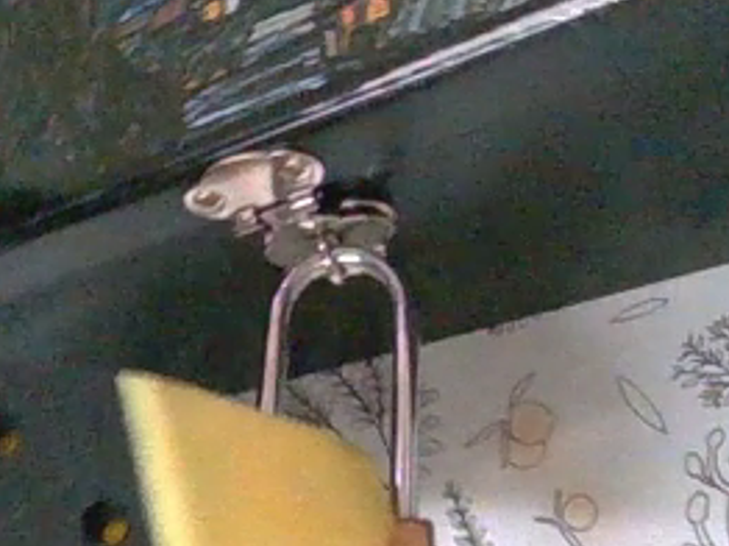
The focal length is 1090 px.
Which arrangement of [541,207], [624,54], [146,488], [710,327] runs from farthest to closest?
1. [710,327]
2. [541,207]
3. [624,54]
4. [146,488]

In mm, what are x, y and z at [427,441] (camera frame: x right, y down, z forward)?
(13, 35, 222)

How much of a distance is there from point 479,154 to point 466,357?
0.07 metres

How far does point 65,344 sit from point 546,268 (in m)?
0.09

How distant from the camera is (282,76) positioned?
0.16 m

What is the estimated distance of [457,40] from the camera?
14.8cm

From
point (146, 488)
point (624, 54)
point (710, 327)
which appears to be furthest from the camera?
point (710, 327)

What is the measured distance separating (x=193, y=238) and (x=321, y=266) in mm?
21

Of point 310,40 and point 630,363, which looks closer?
point 310,40

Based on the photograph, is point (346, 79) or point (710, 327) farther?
point (710, 327)

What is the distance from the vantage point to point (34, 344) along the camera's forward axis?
0.21m

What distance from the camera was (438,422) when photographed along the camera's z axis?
0.729ft

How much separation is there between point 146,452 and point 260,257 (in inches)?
2.42

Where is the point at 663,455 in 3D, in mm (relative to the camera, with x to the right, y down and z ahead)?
(54, 33, 197)

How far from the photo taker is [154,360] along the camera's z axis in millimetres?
218

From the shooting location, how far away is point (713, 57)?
14.7 cm

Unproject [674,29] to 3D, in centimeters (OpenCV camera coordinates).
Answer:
(4.0, -3.1, 14.2)

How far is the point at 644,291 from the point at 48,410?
124mm

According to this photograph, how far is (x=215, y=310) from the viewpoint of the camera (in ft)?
0.66

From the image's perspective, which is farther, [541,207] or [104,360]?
[104,360]

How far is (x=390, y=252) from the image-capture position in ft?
0.61

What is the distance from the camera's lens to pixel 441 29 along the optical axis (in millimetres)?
149
